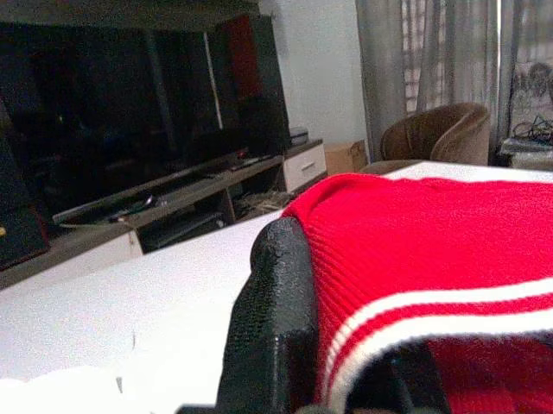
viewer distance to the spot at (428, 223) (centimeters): 7.3
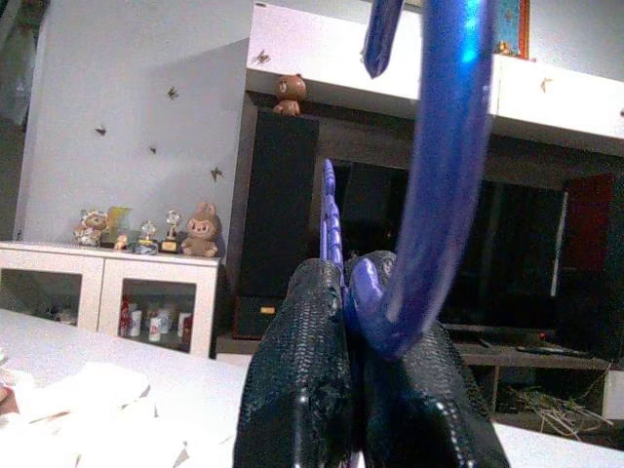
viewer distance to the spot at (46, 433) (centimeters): 41.2
